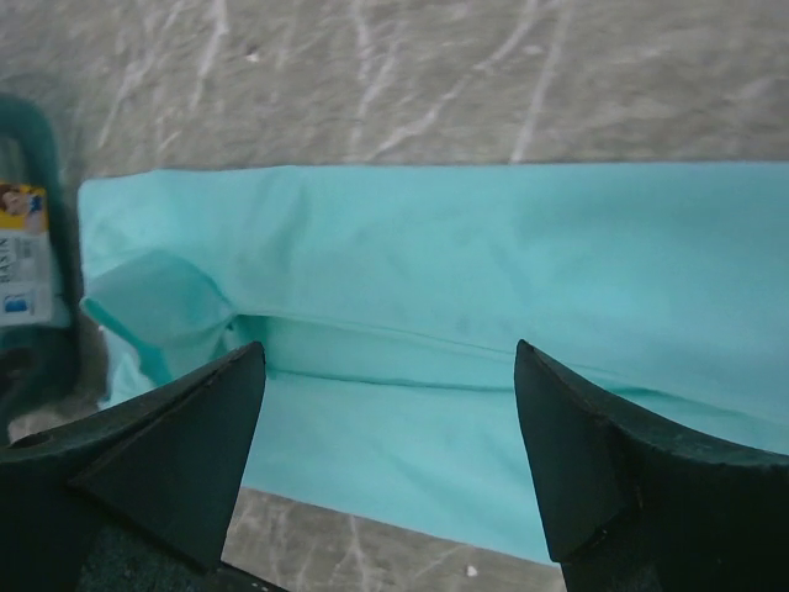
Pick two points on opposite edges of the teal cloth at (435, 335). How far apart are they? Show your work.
Real size ~ 23.5 cm
Edges: (434, 168), (437, 534)
Size in pixels = sqrt((437 - 434)**2 + (534 - 168)**2) = 366 px
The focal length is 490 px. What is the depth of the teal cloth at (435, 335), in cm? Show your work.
Distance from the camera = focal length * real size / size in pixels = 490 * 23.5 / 366 = 31.5 cm
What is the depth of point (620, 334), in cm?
25.3
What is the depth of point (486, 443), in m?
0.295
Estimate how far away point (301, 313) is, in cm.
34.3
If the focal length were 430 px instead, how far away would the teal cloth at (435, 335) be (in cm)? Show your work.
Distance from the camera = focal length * real size / size in pixels = 430 * 23.5 / 366 = 27.6 cm
